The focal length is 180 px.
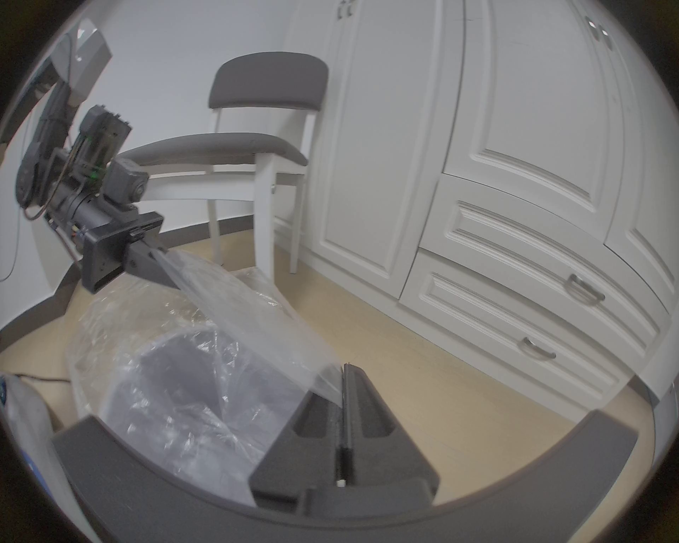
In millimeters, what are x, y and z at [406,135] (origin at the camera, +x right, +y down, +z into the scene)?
(164, -333, 369)

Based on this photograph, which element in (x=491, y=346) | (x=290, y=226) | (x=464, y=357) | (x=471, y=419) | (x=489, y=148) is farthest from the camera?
(x=290, y=226)

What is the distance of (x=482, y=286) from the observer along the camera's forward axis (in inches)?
14.10

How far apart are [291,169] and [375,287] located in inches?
16.43

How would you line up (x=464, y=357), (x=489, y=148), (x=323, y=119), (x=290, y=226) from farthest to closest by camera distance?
(x=290, y=226)
(x=323, y=119)
(x=464, y=357)
(x=489, y=148)

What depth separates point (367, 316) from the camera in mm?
578

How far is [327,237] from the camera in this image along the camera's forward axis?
25.87 inches

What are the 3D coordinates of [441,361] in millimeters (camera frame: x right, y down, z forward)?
(288, 251, 446)

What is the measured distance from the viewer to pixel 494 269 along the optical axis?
323mm

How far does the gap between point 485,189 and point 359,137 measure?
35.8cm

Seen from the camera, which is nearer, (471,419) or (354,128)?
(471,419)

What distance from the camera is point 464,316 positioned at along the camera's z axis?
407 mm

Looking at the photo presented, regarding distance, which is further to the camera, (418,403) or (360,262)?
(360,262)

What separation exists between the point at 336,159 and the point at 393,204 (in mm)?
243

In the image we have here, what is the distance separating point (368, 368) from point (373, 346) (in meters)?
0.075

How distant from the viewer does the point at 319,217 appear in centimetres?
64.9

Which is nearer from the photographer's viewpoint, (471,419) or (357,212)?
(471,419)

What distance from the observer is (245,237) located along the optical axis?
0.969m

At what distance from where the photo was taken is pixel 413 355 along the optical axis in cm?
45.9

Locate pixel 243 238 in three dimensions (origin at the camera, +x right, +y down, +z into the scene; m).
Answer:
(-0.538, -0.188, 0.957)

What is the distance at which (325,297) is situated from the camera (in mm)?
635

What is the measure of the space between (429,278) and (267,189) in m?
0.418

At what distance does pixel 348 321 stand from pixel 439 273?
0.963 feet
